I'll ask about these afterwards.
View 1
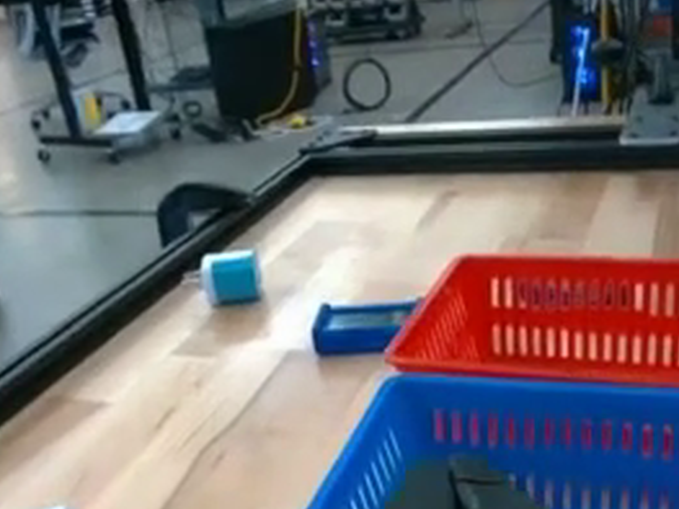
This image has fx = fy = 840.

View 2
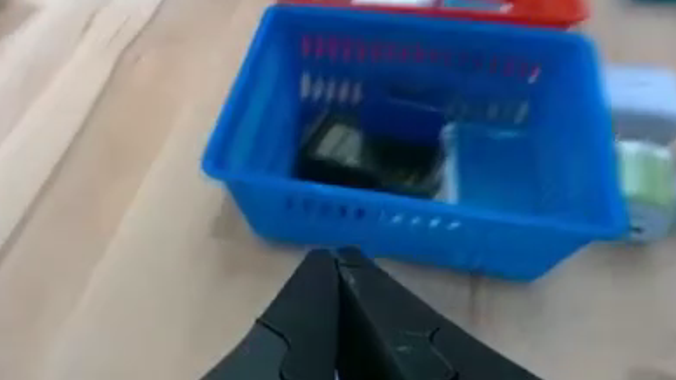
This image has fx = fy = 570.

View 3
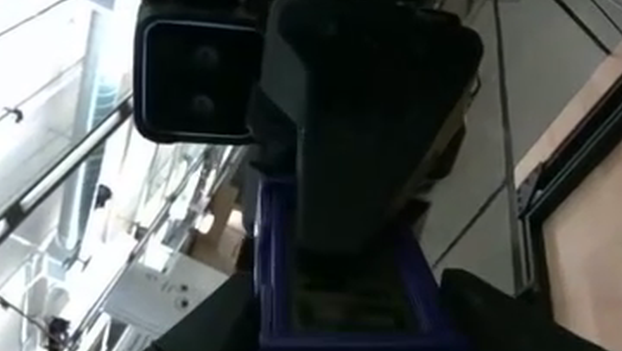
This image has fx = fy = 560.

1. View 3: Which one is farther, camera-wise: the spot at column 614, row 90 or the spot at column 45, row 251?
The spot at column 45, row 251
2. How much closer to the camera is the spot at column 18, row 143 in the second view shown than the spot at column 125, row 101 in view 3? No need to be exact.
4241 millimetres
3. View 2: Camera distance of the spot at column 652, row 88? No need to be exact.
295 millimetres
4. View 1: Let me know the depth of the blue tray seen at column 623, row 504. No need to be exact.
303 millimetres
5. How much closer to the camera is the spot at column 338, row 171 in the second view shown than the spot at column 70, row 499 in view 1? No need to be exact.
126 millimetres
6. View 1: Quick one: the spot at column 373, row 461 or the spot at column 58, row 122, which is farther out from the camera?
The spot at column 58, row 122
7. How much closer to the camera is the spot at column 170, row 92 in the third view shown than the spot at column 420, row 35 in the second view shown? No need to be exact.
84 millimetres
